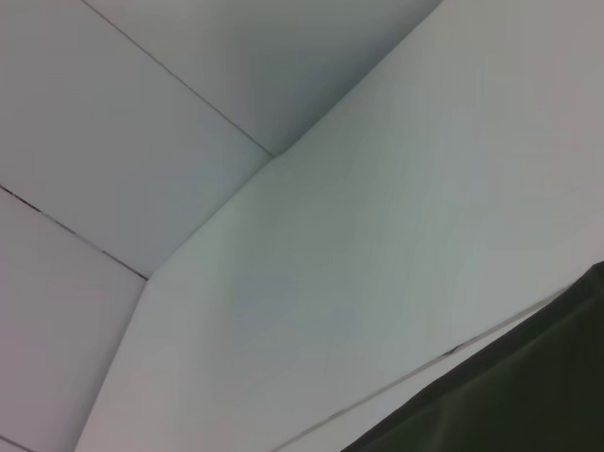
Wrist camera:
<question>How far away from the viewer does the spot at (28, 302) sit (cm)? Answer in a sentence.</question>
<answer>In camera coordinates, the spot at (28, 302) has a depth of 100.1 cm.</answer>
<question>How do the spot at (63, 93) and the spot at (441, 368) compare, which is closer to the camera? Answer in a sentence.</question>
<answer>Out of the spot at (63, 93) and the spot at (441, 368), closest to the camera is the spot at (441, 368).</answer>
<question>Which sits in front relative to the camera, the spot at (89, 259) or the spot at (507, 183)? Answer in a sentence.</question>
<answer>Of the two, the spot at (89, 259) and the spot at (507, 183), the one nearest the camera is the spot at (507, 183).</answer>
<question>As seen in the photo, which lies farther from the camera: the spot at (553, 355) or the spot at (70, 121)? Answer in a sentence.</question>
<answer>Of the spot at (553, 355) and the spot at (70, 121), the one farther from the camera is the spot at (70, 121).</answer>
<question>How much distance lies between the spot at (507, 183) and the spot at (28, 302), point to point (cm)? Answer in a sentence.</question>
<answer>The distance from the spot at (507, 183) to the spot at (28, 302) is 83.8 cm.</answer>
